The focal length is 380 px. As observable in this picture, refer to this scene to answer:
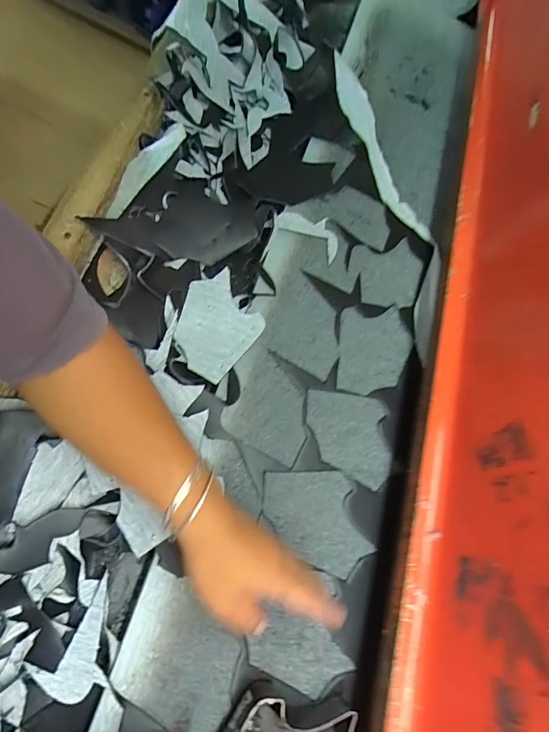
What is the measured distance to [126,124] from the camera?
436mm

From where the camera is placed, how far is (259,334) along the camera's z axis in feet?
1.481

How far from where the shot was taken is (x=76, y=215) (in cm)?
40.4

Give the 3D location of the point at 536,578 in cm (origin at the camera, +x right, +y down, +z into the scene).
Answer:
(18.4, 14.9, 26.6)

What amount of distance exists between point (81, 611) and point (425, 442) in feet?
1.236

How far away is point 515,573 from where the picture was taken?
0.928 ft

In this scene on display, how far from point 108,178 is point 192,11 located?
0.260 m

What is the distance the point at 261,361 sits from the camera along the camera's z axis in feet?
1.464

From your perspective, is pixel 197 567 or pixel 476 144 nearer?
pixel 197 567

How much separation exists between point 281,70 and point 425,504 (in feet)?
1.897

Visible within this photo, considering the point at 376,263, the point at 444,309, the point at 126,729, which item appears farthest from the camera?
the point at 376,263

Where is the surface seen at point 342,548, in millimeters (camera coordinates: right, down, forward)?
(75, 200, 415)

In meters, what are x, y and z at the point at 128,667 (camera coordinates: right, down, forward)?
(-0.129, 0.265, 0.334)

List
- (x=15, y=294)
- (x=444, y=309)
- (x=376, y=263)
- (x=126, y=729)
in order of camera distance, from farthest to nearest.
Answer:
(x=376, y=263) > (x=444, y=309) > (x=126, y=729) > (x=15, y=294)

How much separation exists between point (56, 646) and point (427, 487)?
37.6cm

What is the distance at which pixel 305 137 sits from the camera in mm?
571

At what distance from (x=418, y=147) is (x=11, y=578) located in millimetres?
773

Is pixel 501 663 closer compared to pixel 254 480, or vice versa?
pixel 501 663

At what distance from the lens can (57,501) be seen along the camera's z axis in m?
0.362

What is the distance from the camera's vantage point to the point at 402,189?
0.560 metres

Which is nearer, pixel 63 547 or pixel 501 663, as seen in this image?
pixel 501 663

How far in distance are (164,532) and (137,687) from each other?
0.126 m

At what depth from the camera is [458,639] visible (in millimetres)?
312
